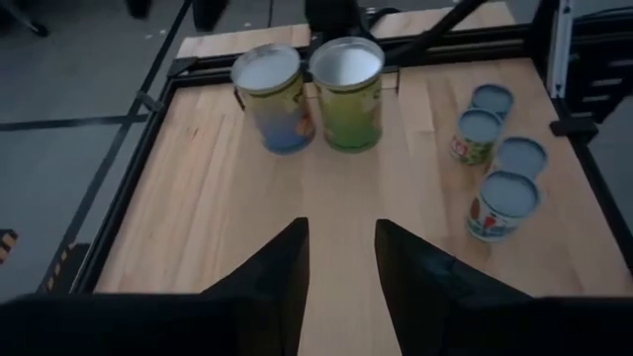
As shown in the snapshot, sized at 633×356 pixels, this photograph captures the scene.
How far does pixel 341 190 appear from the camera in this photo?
1.092ft

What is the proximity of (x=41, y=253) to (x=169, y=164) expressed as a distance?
157.6 centimetres

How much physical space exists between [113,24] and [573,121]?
343.8cm

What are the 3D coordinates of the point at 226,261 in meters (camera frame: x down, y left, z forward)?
(0.079, 0.089, 0.312)

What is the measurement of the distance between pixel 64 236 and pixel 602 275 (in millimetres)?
2086

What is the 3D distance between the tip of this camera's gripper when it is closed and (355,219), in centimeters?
20.6

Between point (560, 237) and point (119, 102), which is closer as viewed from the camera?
point (560, 237)

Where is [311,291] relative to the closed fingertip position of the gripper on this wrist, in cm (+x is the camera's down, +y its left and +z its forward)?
(7.9, 1.7, 17.4)

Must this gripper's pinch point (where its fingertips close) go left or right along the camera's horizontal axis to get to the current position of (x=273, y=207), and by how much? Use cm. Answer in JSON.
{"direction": "left", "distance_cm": 5.7}

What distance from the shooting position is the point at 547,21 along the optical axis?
0.533 meters

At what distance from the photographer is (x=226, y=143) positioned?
0.599m

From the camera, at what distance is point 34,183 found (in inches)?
74.20

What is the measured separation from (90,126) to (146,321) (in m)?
2.569

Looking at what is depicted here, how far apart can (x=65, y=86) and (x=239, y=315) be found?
122.15 inches

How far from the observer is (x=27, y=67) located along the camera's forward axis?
2.603 meters

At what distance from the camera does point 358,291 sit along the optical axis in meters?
0.277

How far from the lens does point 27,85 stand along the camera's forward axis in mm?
2458

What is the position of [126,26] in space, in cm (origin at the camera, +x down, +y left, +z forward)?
(-134.4, 167.3, 275.1)

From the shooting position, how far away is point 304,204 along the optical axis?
1.087ft

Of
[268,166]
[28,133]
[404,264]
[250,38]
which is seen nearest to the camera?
[404,264]

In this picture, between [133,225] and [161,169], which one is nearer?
[133,225]

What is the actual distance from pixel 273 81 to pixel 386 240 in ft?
0.769

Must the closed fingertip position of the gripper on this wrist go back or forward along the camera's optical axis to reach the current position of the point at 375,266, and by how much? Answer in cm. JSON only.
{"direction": "forward", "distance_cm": 17.7}

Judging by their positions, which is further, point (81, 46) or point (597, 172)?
point (81, 46)

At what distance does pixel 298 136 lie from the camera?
34.8cm

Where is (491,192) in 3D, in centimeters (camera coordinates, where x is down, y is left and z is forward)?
(1.4, -20.5, 37.9)

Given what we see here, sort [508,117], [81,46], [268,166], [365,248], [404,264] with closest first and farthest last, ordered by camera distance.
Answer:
[404,264]
[365,248]
[268,166]
[508,117]
[81,46]
